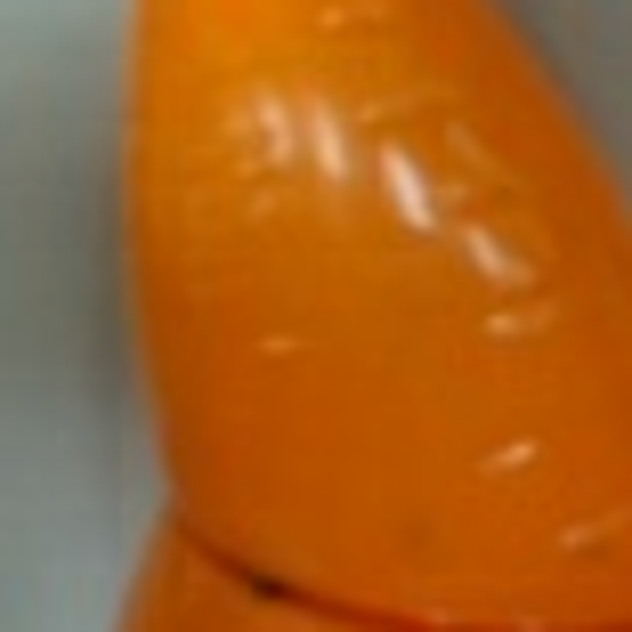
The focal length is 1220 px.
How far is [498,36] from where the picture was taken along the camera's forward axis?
67 millimetres

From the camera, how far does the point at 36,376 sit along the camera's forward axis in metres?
0.098

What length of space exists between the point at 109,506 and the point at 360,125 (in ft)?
0.165

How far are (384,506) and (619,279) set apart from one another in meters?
0.018

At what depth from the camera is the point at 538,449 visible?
0.062 meters

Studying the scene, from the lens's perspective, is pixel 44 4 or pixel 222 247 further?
pixel 44 4

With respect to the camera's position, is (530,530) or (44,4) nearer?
(530,530)

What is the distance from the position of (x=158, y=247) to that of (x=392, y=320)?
0.048 feet

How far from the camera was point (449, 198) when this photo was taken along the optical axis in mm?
62

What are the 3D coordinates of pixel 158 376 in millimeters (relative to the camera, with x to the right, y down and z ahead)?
(-9, 3, 71)

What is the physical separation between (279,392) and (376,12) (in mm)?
21

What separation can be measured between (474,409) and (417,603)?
0.40 inches

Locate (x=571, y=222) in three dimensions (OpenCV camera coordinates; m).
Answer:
(0.014, -0.005, 0.064)

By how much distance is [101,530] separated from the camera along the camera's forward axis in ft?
0.337

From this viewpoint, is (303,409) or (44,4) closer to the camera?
(303,409)

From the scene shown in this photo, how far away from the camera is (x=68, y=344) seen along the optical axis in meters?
0.097

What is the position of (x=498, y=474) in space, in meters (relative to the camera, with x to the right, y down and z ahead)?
(0.009, 0.008, 0.062)

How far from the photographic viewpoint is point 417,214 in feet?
0.205

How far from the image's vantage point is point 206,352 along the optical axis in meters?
0.067

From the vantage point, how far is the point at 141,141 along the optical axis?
6.9cm

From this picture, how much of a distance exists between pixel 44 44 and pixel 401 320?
4.0cm
